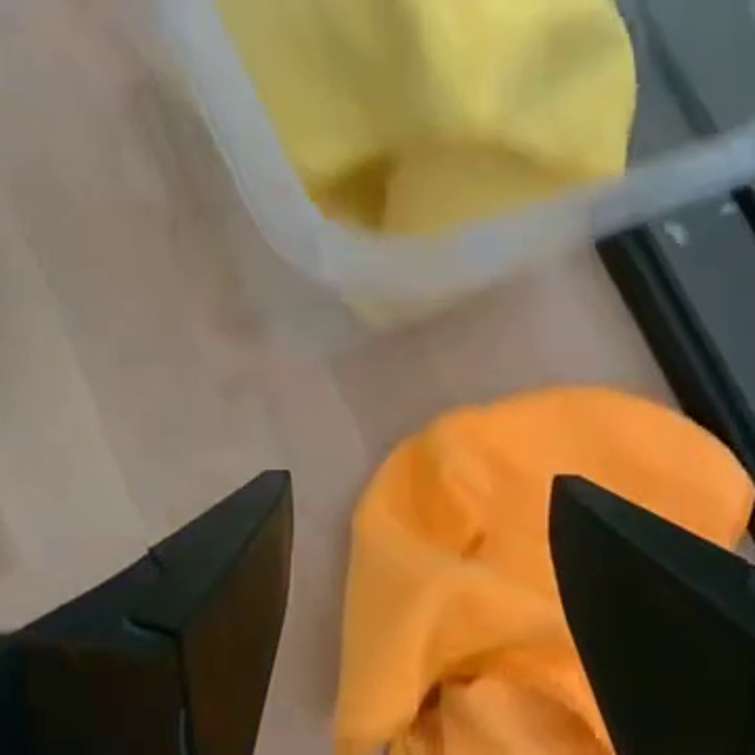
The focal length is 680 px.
> For the fingers to point straight at the towel at (456, 101), how much horizontal and vertical travel is needed in centimetres? Use a full sentence.
For the TCP to aim directly at the towel at (456, 101), the required in-plane correction is 1.7 cm to the right and 6.3 cm up.
> Please tell me if, in the camera image, the end effector must shift up or down to be aimed at the orange cloth at (466, 684). Use a full sentence.
To be aimed dead at the orange cloth at (466, 684), I should move in my camera view down.
> After going 5 cm forward, am I still short of the orange cloth at (466, 684)? Answer yes or no.
yes
> How far does the orange cloth at (466, 684) sit to either side of the jaws in centimetres? Use a full sentence.
Measured left/right from the fingertips, the orange cloth at (466, 684) sits 2.2 cm to the right.
